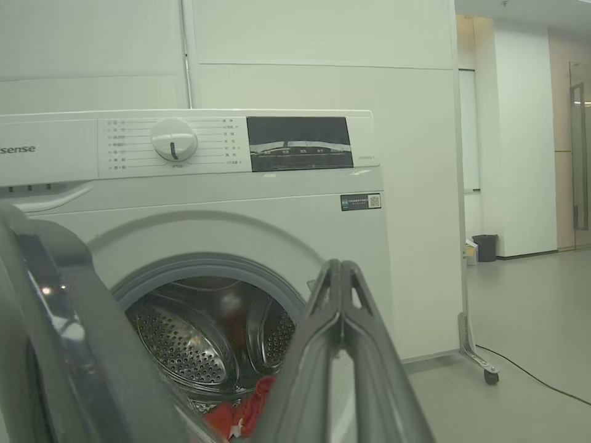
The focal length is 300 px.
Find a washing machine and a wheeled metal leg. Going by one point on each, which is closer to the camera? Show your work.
Washing machine: at (210, 200), depth ≈ 38.8 cm
Wheeled metal leg: at (467, 351), depth ≈ 117.1 cm
Depths: 38.8 < 117.1
Closer: washing machine
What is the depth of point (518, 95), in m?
2.951
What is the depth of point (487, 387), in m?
1.014
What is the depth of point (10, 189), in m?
0.326
